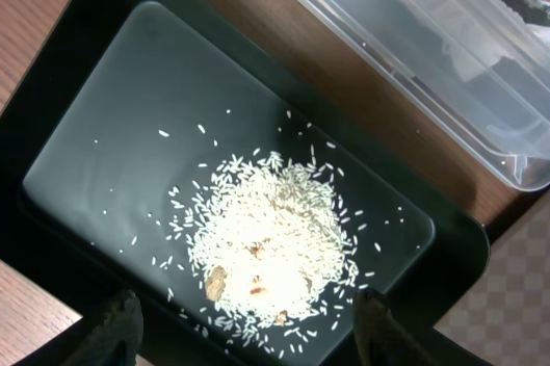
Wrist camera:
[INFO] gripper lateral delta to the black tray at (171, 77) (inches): left 2
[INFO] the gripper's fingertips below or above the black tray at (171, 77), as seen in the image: below
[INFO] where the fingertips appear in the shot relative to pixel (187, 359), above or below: above
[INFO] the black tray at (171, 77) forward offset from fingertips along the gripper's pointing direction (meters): 0.15
